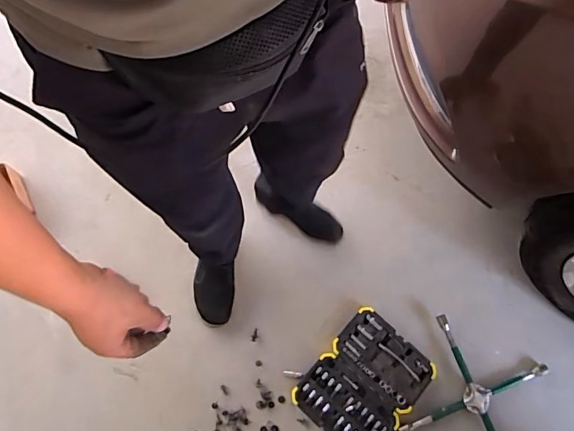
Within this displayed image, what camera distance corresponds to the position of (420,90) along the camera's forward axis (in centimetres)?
102.7

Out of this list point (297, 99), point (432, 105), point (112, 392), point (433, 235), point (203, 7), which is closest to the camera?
point (203, 7)

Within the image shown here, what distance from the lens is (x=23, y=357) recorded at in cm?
114.6

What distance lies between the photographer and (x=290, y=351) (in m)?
1.171

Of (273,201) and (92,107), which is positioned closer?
(92,107)

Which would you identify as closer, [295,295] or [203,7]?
[203,7]

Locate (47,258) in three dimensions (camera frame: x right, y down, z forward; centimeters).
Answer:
(-20.7, 3.7, 39.2)

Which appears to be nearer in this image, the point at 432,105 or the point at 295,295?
the point at 432,105

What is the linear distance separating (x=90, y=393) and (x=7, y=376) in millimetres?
214

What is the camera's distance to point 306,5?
0.409 meters

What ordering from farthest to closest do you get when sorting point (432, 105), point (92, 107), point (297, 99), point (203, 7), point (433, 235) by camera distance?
point (433, 235) → point (432, 105) → point (297, 99) → point (92, 107) → point (203, 7)

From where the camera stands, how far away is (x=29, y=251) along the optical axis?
36.9cm

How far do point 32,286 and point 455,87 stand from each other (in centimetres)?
82.3

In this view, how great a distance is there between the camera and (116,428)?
3.636 ft

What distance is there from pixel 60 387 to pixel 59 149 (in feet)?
2.074

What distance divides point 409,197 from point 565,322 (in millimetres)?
557

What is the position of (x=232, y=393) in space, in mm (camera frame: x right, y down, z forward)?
(-139, 463, 1139)

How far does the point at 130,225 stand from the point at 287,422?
0.689 metres

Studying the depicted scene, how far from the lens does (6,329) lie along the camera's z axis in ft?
3.778

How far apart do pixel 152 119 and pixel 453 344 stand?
101.2 centimetres

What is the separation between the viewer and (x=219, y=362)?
3.837ft

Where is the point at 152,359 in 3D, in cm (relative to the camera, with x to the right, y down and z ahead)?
(-34.6, 37.4, 115.4)

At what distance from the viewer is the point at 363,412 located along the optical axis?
111.7 cm
